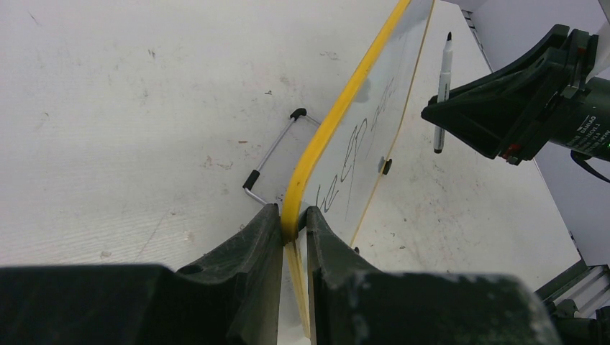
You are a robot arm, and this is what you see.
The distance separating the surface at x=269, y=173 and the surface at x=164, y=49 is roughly 8 inches.
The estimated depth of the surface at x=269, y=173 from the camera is 16 inches.
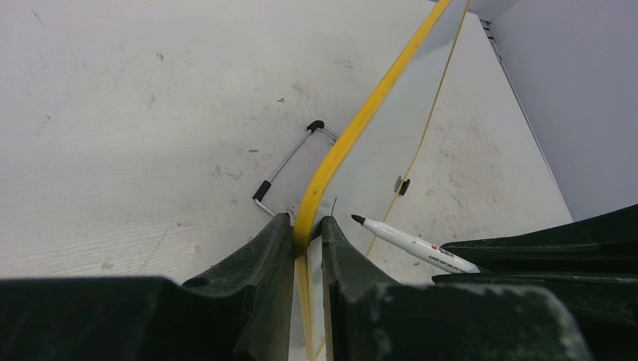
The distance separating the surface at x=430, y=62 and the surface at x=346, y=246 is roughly 7 inches.
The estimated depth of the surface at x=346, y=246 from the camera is 4 inches.
